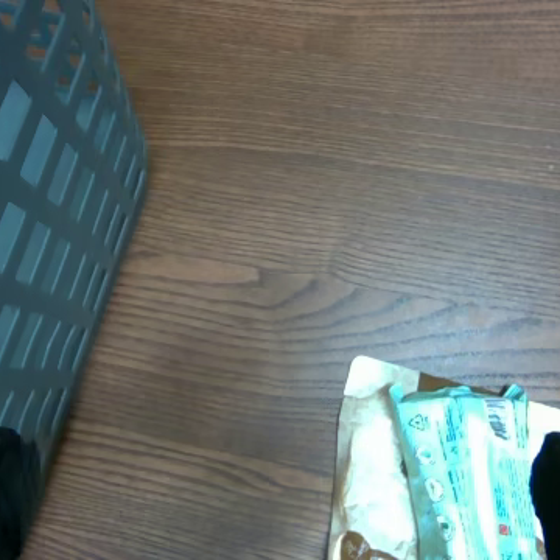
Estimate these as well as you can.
How should the gripper move sideways to line up with the green packet @ (464, 428): to the left or to the right?
right
is the barcode @ (495, 405) too far away for the fingertips if they can only reach 50 centimeters? Answer yes or no.
no
